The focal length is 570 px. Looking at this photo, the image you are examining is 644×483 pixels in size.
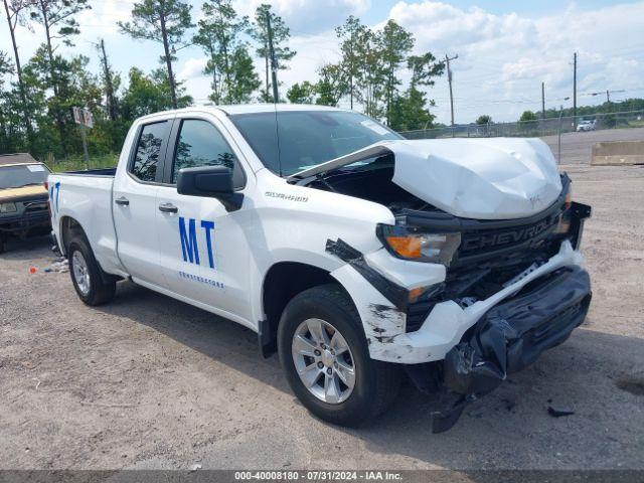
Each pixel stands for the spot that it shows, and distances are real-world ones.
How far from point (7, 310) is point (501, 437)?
19.0 ft

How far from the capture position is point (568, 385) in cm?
379

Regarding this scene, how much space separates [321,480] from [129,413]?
160 centimetres

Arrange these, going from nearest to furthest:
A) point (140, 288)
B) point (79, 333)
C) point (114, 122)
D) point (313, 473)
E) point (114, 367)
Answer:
point (313, 473) → point (114, 367) → point (79, 333) → point (140, 288) → point (114, 122)

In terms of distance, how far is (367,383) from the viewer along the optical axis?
320 centimetres

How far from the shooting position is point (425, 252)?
3.01m

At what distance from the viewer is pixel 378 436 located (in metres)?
3.38

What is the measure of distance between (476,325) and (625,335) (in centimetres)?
214

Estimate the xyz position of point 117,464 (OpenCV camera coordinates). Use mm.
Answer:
(-1186, 1291, 3320)

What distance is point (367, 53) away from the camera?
3975 cm

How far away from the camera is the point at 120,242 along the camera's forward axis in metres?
5.45

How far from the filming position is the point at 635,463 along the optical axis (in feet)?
9.65

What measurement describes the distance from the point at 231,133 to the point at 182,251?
3.41ft

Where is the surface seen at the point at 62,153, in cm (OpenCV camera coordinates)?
(-1756, -597, 3884)

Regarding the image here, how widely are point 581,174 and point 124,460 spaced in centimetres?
1452

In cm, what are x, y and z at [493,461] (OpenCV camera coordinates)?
(91, 117, 305)

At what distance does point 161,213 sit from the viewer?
468 centimetres

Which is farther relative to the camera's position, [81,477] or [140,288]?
[140,288]

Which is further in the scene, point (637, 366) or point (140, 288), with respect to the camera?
point (140, 288)

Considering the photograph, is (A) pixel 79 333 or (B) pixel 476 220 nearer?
(B) pixel 476 220

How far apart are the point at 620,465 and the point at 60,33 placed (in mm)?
42188

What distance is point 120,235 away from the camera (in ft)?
17.8

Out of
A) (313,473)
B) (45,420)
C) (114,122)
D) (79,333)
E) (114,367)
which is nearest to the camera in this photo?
(313,473)
